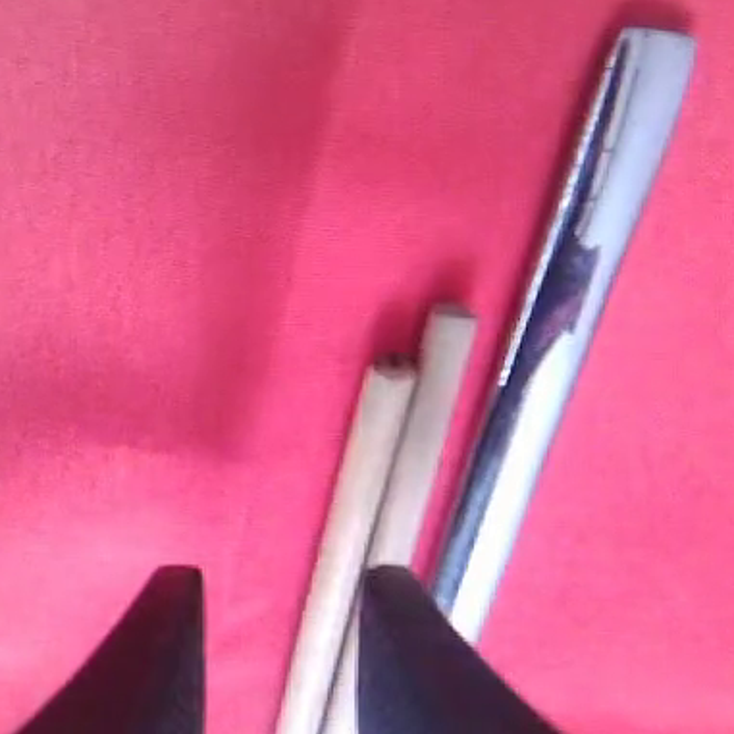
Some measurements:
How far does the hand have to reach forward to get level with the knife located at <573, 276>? 15 mm along the approach axis.
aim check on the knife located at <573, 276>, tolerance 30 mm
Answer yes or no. No
